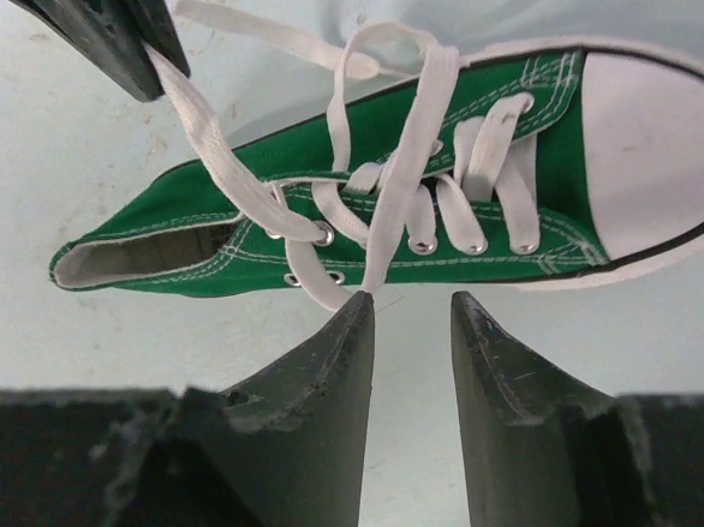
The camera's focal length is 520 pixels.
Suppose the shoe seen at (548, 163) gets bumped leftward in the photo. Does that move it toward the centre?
Yes
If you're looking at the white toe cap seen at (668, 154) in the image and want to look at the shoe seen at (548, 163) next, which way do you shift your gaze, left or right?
Left
